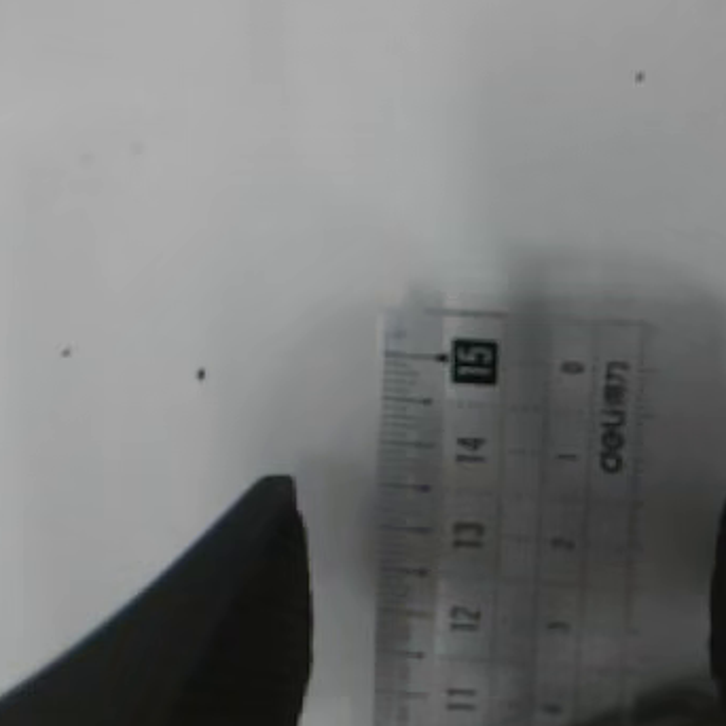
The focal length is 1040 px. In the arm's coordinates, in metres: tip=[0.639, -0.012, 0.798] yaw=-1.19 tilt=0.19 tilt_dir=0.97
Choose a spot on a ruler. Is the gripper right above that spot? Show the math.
Ruler: at (513, 515)
Spot straight below the gripper: (506, 491)
Gap right in the picture ~ 0.001 m
Gap up in the picture ~ -0.003 m
Picture right, in the arm's axes = (cos(yaw), sin(yaw)) = (cos(-1.19), sin(-1.19)) = (0.372, -0.928)
Picture up, in the arm's axes = (-sin(yaw), cos(yaw)) = (0.928, 0.372)
Move = gap right * picture right + gap up * picture up = 0.001 * (0.372, -0.928) + (-0.003) * (0.928, 0.372) = (-0.002, -0.002) m
Target = tip + move = (0.639, -0.012) + (-0.002, -0.002) = (0.637, -0.014) m
Length of the move = sqrt((-0.002)**2 + (-0.002)**2) = 0.003 m
Lined up (within 0.02 m)? 0.003 < 0.02, so yes
